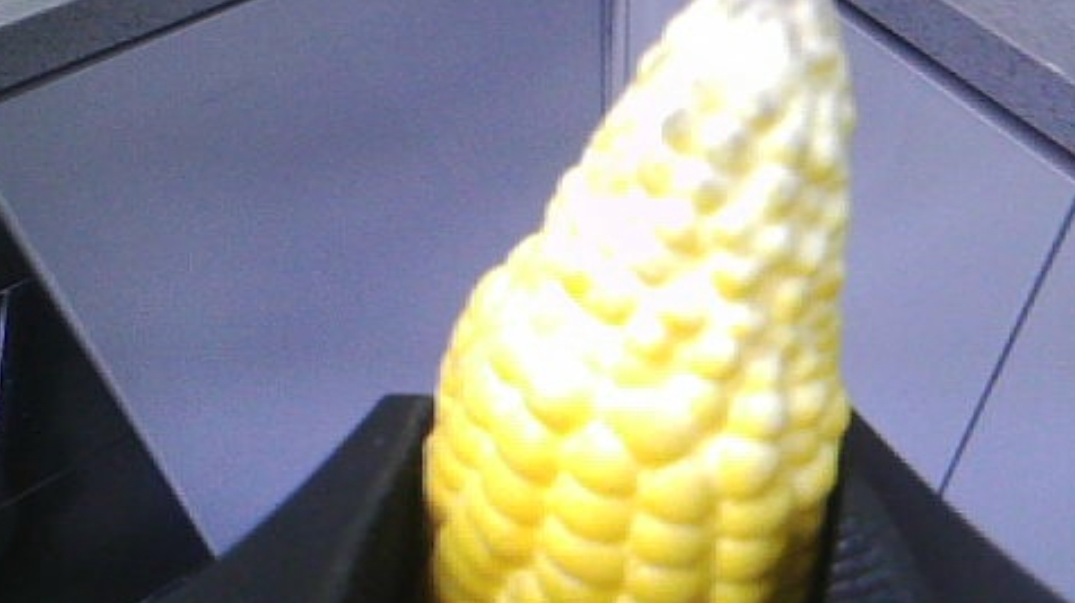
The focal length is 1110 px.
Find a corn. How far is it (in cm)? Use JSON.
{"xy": [647, 409], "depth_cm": 9.1}
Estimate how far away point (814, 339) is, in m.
0.096
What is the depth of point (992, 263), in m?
0.695
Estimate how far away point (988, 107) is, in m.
0.637
